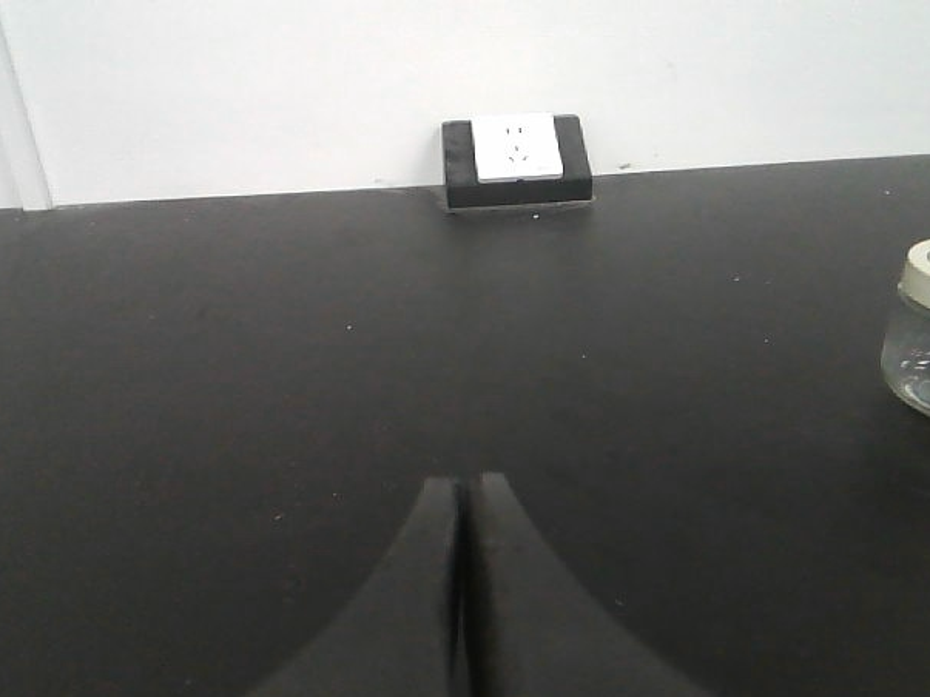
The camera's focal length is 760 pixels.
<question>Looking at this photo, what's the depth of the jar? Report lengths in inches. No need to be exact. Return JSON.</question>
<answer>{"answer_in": 15}</answer>
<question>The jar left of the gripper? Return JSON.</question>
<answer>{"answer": false}</answer>
